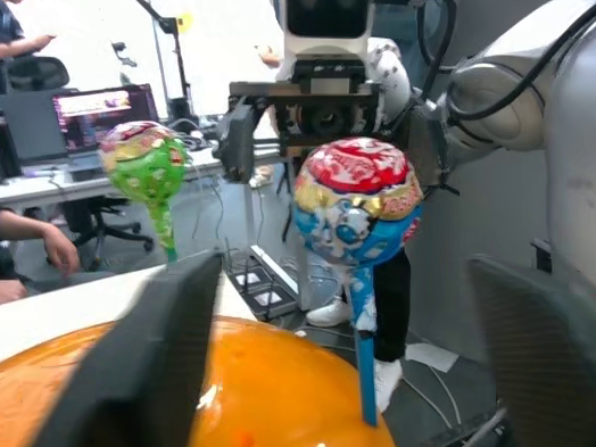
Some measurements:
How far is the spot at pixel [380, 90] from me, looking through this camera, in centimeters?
Approx. 25.5 cm.
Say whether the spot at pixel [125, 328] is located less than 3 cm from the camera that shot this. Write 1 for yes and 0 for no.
0
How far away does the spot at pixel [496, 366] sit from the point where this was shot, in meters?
Approx. 0.088 m.
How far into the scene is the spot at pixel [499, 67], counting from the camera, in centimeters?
Approx. 31.8 cm.
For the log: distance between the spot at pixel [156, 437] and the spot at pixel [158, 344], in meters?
Approx. 0.013 m.
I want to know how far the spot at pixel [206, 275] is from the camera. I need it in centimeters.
Approx. 8.9 cm.
